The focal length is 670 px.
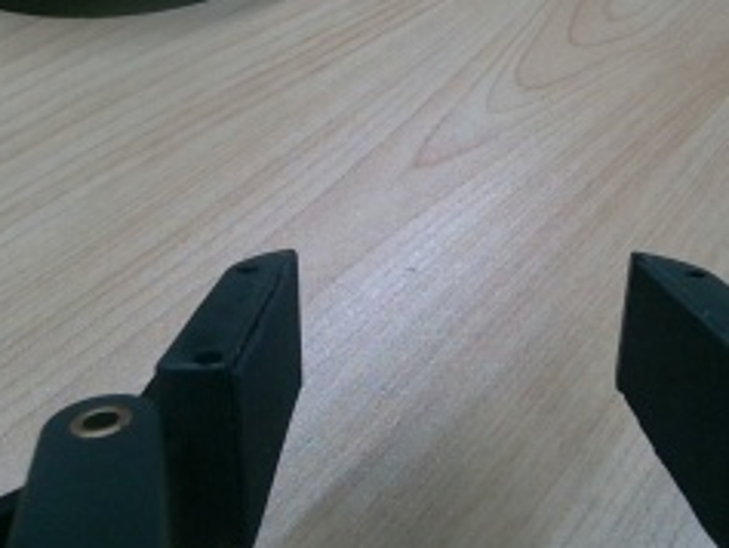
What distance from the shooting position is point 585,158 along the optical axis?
176mm

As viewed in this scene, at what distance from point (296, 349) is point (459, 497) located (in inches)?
1.76

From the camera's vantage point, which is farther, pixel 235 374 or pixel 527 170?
pixel 527 170

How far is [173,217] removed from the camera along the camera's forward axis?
16.0 centimetres

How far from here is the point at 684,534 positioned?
0.119m

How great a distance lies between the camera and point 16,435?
5.02 inches

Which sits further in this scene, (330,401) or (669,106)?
(669,106)

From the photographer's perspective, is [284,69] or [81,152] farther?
[284,69]

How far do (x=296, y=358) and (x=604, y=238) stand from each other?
91 mm

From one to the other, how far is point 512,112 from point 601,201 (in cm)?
3.8

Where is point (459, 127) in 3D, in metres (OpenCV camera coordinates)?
(0.026, -0.040, 0.182)

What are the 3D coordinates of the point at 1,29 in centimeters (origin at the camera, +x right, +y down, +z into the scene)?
(-10.8, -7.3, 20.2)

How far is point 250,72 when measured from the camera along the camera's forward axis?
19.4 cm

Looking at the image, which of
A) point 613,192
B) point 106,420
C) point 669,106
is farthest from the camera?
point 669,106

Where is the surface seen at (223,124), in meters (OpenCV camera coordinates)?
(-0.038, -0.040, 0.180)

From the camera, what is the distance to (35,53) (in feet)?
0.642

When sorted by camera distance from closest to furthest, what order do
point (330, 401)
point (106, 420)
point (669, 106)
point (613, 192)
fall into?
point (106, 420)
point (330, 401)
point (613, 192)
point (669, 106)

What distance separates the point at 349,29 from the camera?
0.208 meters

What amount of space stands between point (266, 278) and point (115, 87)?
0.403 ft

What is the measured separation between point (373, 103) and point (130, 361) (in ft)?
0.316

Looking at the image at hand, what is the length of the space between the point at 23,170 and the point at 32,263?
0.030 meters

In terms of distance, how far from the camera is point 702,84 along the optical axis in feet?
0.643

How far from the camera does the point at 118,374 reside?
0.446 feet
